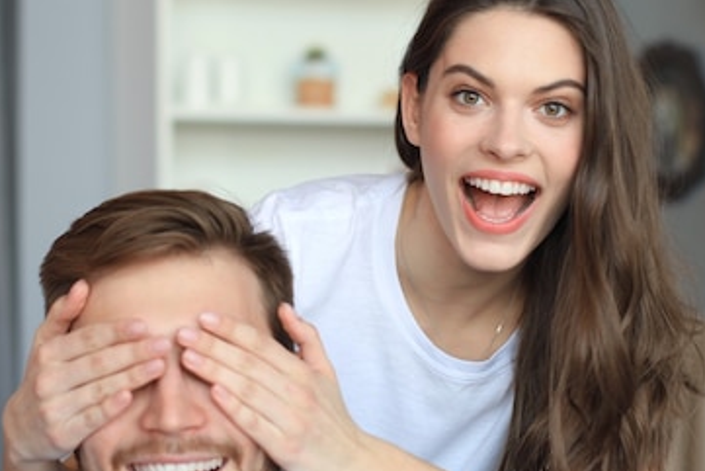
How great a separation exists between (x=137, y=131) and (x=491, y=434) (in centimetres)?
218

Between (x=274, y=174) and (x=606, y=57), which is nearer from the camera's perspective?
(x=606, y=57)

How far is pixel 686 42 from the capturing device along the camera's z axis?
11.9 feet

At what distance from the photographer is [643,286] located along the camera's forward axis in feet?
6.00

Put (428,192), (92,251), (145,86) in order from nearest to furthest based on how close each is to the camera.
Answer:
(92,251) < (428,192) < (145,86)

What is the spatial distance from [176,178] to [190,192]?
252cm

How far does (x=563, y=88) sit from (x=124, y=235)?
483 millimetres

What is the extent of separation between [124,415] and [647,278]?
0.64m

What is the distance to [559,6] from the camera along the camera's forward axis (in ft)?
5.64

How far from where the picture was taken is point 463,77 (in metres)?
1.74

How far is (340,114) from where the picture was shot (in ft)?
13.1

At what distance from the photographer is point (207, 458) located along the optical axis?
1.50m

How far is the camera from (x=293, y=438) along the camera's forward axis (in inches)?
58.0

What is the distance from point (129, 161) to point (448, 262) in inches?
88.2

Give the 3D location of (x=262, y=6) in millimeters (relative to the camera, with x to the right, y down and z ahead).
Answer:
(-231, -587, 4232)

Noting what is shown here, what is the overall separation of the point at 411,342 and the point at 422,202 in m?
0.17

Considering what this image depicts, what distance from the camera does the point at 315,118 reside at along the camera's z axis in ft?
13.0

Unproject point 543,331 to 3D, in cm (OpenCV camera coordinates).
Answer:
(22, 11, 189)

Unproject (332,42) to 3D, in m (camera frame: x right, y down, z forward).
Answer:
(-0.05, -0.51, 4.30)

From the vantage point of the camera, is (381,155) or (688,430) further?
(381,155)

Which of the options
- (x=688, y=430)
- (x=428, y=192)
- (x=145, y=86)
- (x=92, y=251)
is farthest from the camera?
(x=145, y=86)

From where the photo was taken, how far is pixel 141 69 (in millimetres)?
3920

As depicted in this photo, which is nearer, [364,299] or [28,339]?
[364,299]
